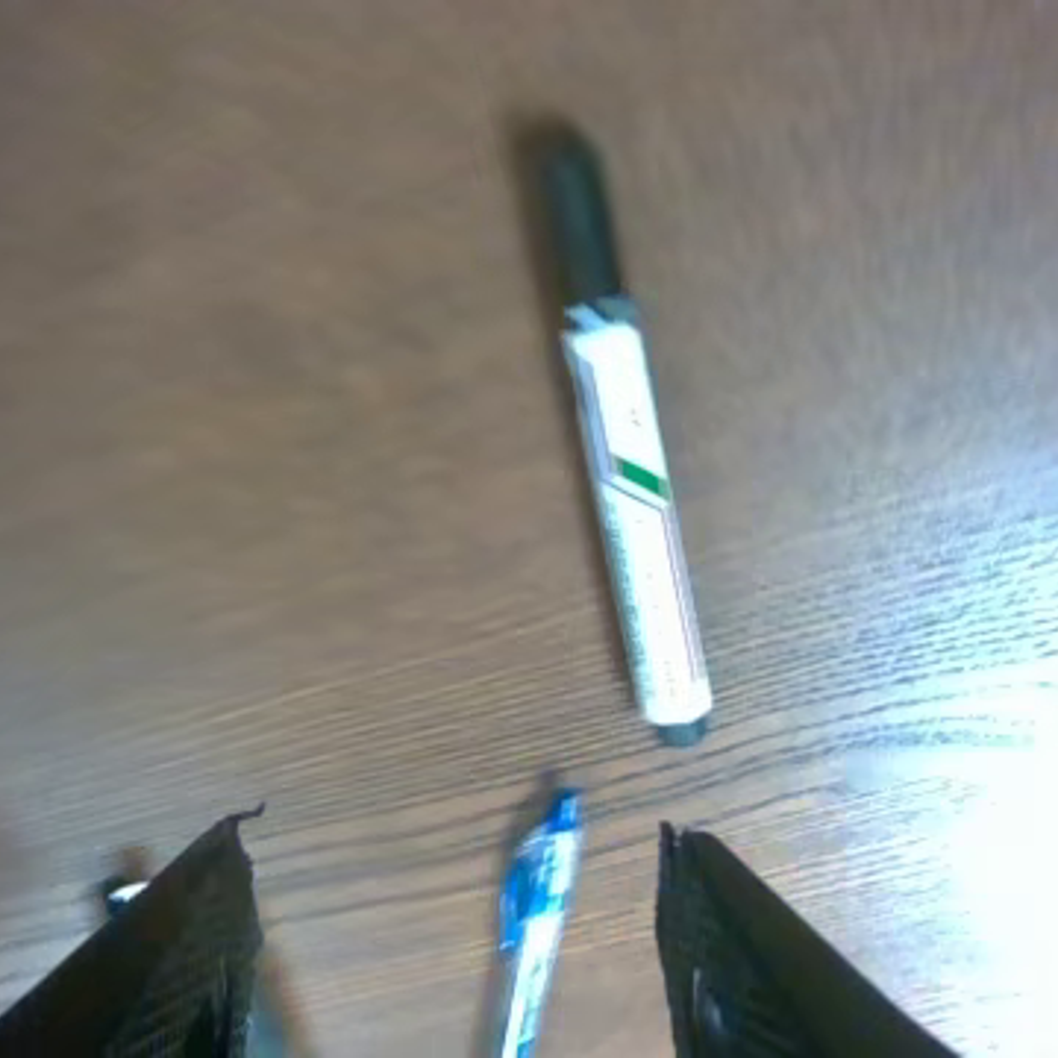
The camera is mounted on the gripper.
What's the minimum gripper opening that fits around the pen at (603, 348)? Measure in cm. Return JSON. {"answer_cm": 1.6}
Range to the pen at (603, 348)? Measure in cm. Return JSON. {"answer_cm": 20.5}
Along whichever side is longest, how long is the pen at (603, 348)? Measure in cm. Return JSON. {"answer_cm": 14.4}
